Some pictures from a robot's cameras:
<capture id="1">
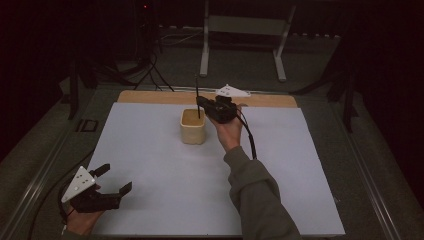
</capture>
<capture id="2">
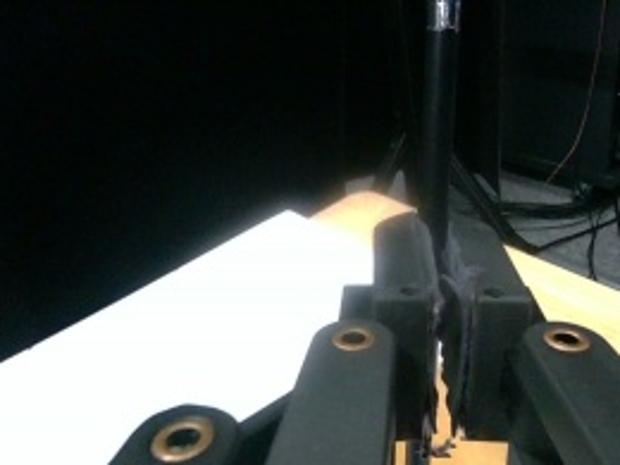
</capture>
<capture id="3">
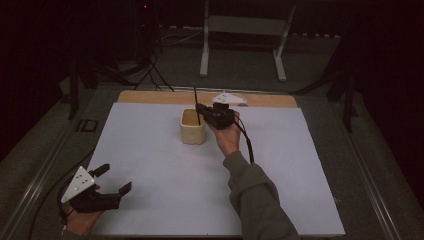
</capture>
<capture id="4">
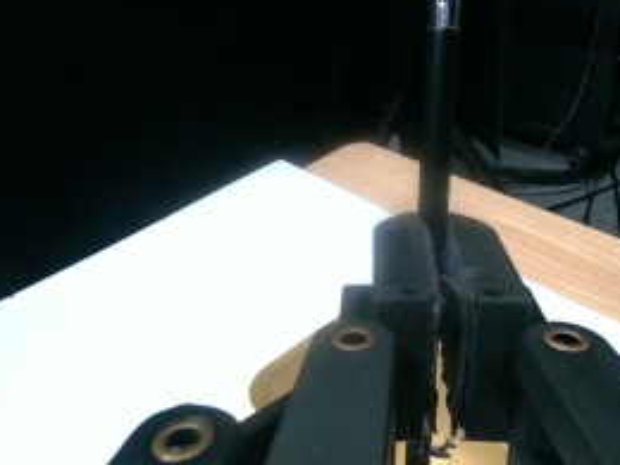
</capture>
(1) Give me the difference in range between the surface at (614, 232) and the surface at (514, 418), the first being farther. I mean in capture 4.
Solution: 118.6 centimeters.
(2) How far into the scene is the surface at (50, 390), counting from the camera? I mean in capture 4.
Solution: 33.0 centimeters.
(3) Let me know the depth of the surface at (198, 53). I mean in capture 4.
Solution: 85.5 centimeters.
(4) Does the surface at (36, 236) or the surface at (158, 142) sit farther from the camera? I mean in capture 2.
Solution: The surface at (158, 142).
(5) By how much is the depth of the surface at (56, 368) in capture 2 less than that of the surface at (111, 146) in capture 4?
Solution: 34.9 centimeters.
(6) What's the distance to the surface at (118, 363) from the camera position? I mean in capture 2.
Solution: 39.4 centimeters.
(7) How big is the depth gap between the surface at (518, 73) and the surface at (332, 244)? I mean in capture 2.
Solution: 98.9 centimeters.
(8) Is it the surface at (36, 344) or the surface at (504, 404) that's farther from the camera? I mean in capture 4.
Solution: The surface at (36, 344).
